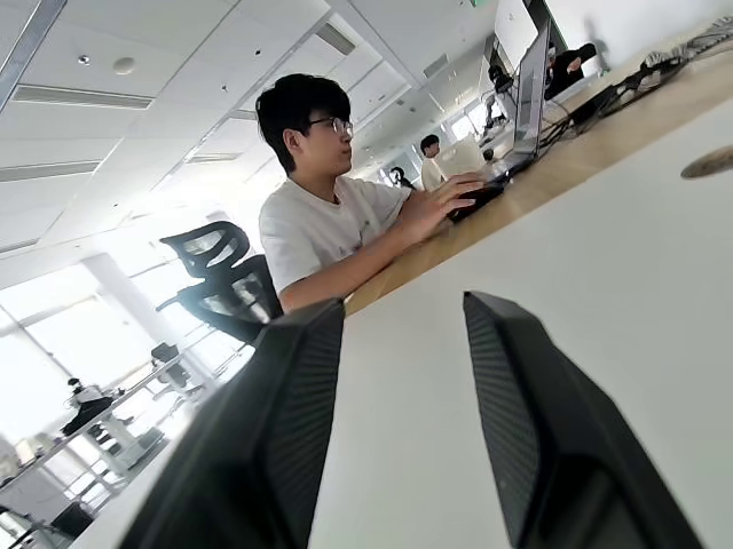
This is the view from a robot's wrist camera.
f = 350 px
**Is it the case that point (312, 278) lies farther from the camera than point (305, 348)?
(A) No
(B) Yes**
(B)

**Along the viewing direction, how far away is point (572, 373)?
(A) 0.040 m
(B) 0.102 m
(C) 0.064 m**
(C)

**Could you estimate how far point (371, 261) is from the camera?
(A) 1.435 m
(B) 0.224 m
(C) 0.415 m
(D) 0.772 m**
(D)

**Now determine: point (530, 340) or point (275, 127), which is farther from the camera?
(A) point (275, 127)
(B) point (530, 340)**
(A)

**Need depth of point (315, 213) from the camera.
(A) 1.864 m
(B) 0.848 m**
(B)

